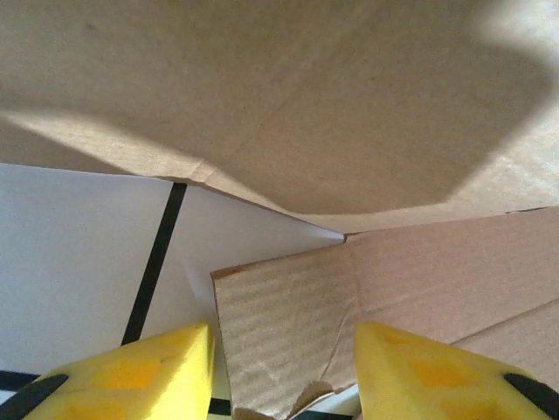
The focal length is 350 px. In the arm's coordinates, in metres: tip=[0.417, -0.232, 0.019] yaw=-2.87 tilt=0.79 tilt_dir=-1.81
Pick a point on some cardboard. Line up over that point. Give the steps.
Cardboard: at (452, 282)
Going straight down, the gripper lands at: (268, 333)
Error right in the picture ~ 0.079 m
Error up in the picture ~ 0.015 m
Picture right, in the arm's axes = (cos(yaw), sin(yaw)) = (cos(-2.87), sin(-2.87)) = (-0.963, -0.268)
Picture up, in the arm's axes = (-sin(yaw), cos(yaw)) = (0.268, -0.963)
Move = error right * picture right + error up * picture up = 0.079 * (-0.963, -0.268) + 0.015 * (0.268, -0.963) = (-0.072, -0.036) m
Goal = tip + move = (0.417, -0.232) + (-0.072, -0.036) = (0.345, -0.268) m
Length of the move = sqrt((-0.072)**2 + (-0.036)**2) = 0.080 m
Lined up before moving (within 0.02 m)? 0.080 >= 0.02, so no
